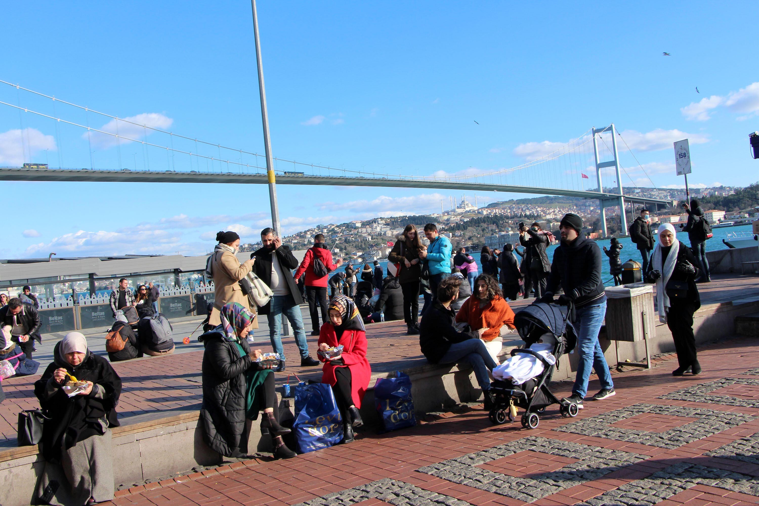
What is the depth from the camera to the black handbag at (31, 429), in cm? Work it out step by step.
Edges: (33, 409), (33, 445)
Physical span across the view: about 24.3 cm
Span in the image = 445 - 409 = 36 px
Focal length: about 580 px
Depth = focal length * physical span / span in the image = 580 * 24.3 / 36 = 391.5 cm
